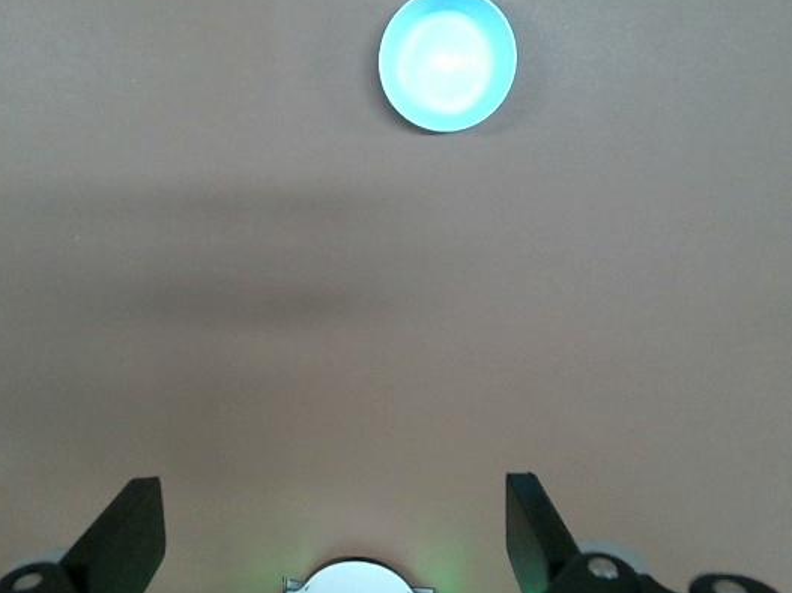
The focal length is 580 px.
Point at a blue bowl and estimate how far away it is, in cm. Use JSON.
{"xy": [448, 48], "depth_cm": 54.2}
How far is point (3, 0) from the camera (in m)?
0.555
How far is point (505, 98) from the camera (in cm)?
55.4
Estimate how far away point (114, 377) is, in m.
0.662
